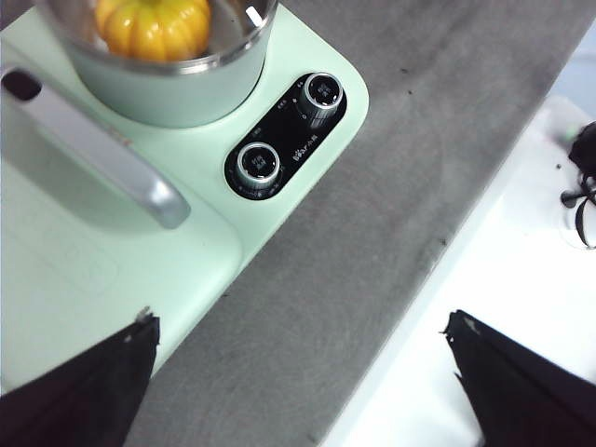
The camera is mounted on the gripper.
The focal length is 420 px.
If you were moving the yellow pumpkin at (150,30) instead, would you move it left or right, as the camera sees it, to put it dead centre?
right
Which way in the image would the silver handle at (91,143) need to slide to cover the knob at (257,163), right or left?
right
Suppose someone rolled the silver handle at (91,143) directly at the knob at (257,163). Would it head toward the left or right of the photo?
right
